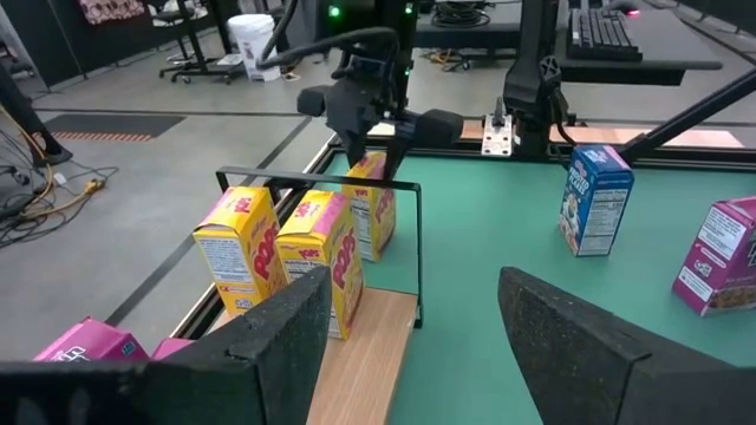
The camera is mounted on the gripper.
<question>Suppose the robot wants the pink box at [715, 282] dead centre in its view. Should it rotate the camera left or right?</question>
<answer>right</answer>
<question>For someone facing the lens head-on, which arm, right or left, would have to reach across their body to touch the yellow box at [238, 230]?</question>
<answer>left</answer>
